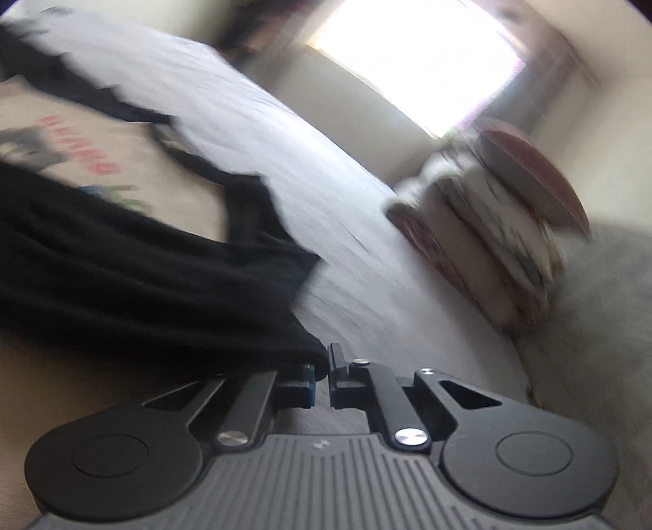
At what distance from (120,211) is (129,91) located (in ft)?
1.08

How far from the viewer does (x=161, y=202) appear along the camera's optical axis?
210 millimetres

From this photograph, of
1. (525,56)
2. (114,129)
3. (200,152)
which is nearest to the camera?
(114,129)

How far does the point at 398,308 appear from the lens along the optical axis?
1.201 feet

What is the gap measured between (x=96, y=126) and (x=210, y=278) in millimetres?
234

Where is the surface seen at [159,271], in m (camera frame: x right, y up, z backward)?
(-0.078, 0.002, -0.131)

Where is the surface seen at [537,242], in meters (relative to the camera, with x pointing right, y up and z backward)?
(0.545, 0.086, -0.622)

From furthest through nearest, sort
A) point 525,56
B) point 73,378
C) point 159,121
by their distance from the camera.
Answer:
1. point 525,56
2. point 159,121
3. point 73,378

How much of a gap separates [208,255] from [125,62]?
0.59m

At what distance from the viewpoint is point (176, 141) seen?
29.3 centimetres

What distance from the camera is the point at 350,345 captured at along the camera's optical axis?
0.796 feet

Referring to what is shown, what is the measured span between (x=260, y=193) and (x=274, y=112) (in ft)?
2.75

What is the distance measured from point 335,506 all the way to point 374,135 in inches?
99.09

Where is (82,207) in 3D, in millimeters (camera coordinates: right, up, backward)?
(-149, 42, -140)

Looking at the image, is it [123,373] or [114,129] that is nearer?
[123,373]

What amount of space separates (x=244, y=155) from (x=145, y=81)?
0.27 meters

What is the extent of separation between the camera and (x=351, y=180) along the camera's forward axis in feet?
2.74

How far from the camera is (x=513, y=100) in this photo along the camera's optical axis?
1.70 m

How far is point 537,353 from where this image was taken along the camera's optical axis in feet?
2.10

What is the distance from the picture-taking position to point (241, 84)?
3.423 feet

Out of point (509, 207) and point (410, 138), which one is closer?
point (509, 207)

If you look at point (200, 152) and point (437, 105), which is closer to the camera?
point (200, 152)

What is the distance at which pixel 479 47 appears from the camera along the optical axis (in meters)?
1.76
